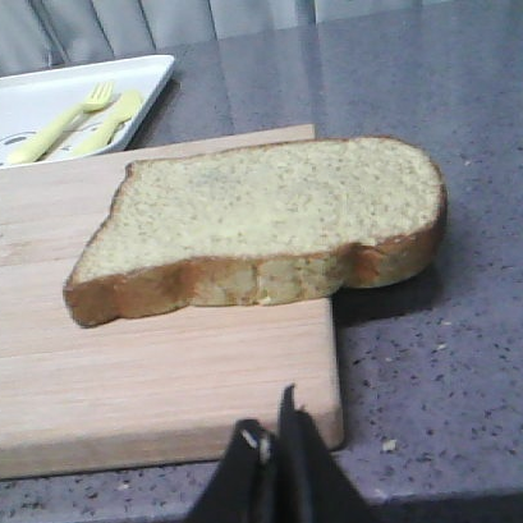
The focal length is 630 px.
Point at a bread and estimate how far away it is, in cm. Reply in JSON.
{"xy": [283, 223], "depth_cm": 24.3}
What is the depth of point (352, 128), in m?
0.411
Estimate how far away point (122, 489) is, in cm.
18.7
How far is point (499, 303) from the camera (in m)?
0.233
